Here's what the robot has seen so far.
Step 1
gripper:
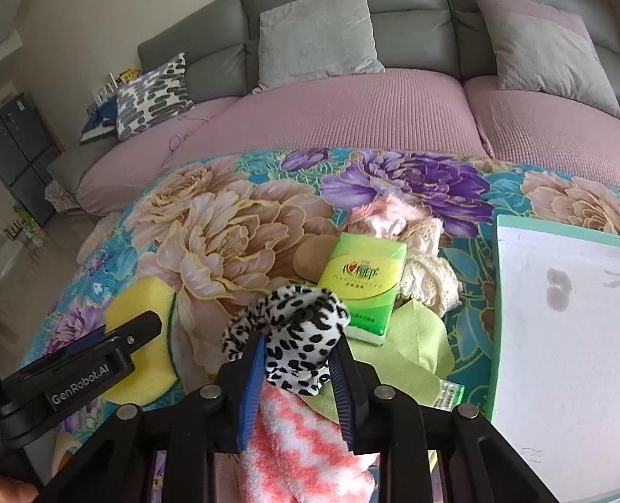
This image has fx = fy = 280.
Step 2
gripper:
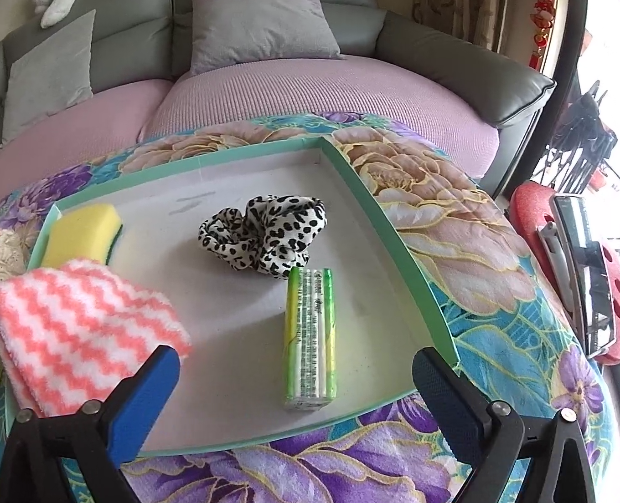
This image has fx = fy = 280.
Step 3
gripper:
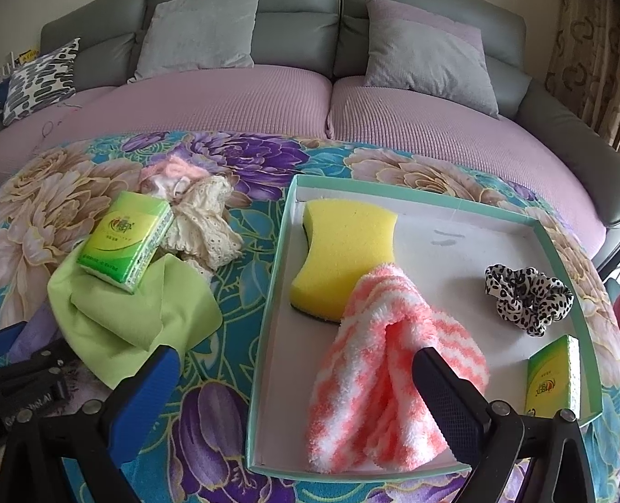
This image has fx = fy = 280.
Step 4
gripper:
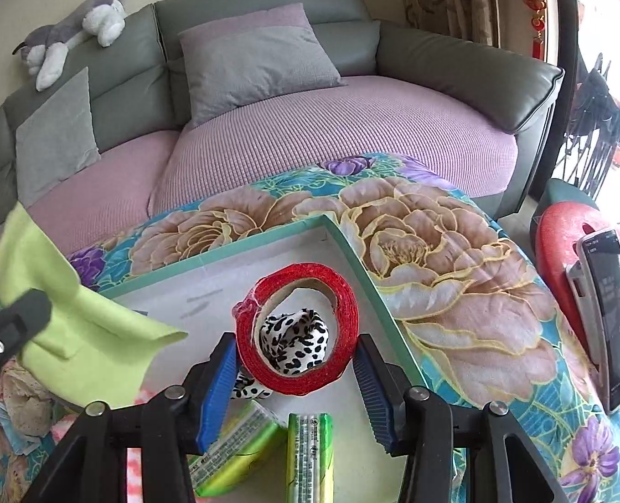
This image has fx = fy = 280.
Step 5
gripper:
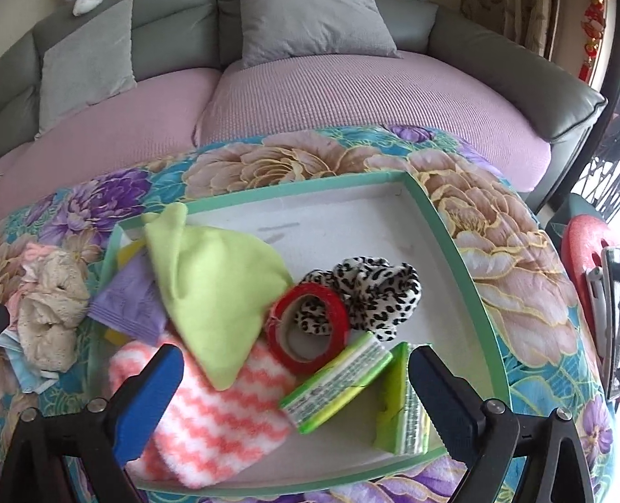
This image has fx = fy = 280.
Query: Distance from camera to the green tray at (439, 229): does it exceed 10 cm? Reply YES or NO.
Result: YES
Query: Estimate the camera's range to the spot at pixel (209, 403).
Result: I'd estimate 15 cm.
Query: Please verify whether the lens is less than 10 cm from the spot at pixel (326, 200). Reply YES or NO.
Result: NO
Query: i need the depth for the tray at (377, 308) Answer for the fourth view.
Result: The camera is 19 cm from the tray at (377, 308).
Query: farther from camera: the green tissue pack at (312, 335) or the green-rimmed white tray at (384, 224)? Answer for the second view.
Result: Farther: the green-rimmed white tray
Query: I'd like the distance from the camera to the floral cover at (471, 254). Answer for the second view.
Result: Maybe 19 cm.
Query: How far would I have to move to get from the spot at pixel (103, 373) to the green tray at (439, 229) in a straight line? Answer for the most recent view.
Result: Around 30 cm, point to point.
